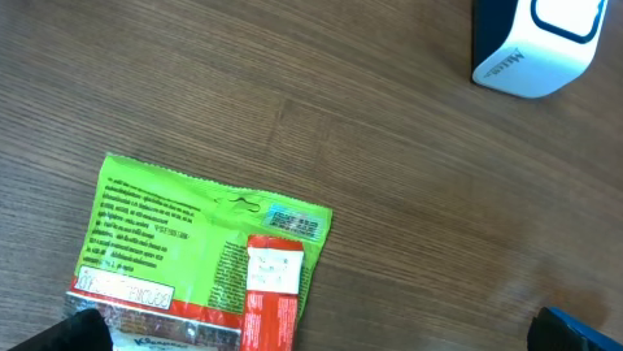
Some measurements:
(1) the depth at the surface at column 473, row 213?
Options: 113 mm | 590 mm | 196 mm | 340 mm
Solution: 340 mm
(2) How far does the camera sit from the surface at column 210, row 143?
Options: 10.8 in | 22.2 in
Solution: 10.8 in
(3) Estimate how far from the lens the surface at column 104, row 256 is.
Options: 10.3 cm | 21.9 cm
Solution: 21.9 cm
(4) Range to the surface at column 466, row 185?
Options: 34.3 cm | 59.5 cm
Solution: 34.3 cm
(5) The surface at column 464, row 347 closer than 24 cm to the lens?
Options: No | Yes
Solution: No
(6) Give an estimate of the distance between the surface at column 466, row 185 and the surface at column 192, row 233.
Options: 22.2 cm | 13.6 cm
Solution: 22.2 cm
